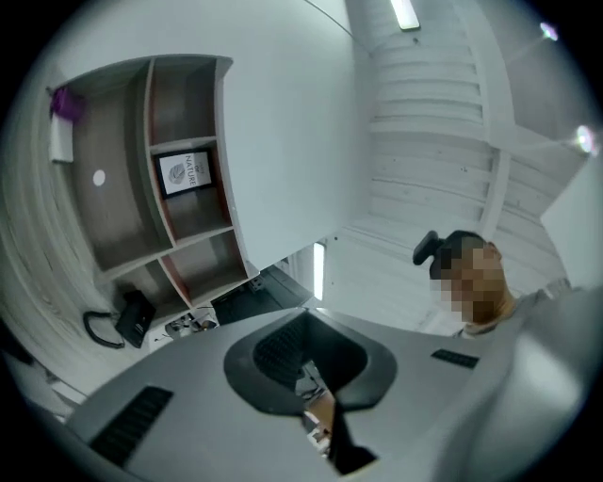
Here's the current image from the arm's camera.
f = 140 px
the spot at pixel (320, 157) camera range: 0.844 m
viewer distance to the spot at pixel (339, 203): 1.159 m
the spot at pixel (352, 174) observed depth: 1.169 m
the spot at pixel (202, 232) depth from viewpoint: 0.455 m
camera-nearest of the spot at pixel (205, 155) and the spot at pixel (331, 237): the spot at pixel (205, 155)
